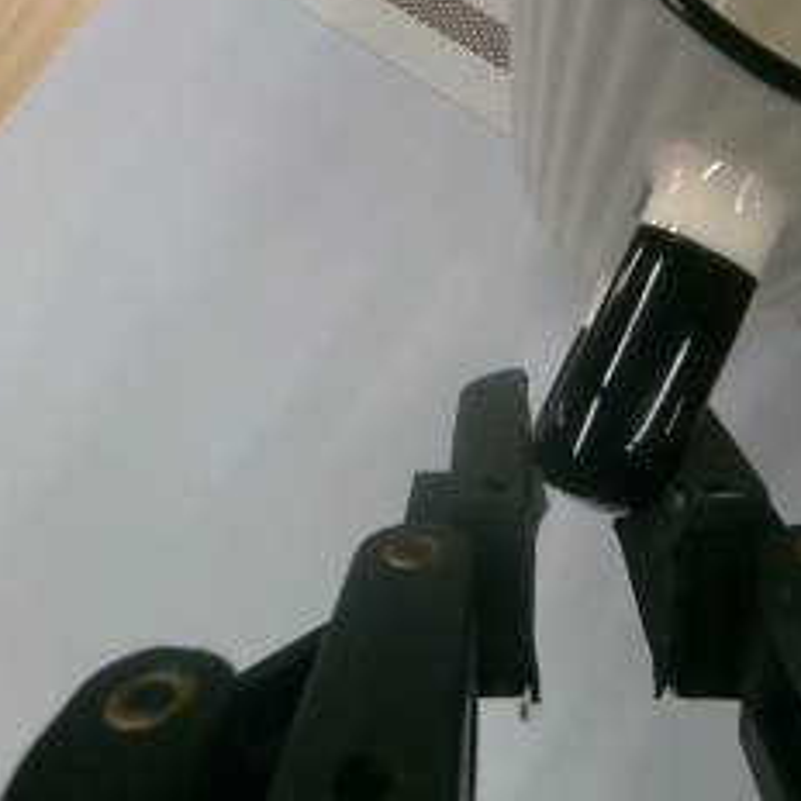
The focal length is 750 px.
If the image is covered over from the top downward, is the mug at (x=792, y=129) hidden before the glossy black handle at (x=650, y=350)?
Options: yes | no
yes
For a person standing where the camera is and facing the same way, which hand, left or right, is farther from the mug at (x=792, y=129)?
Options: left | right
left
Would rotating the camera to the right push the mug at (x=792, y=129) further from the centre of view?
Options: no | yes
no
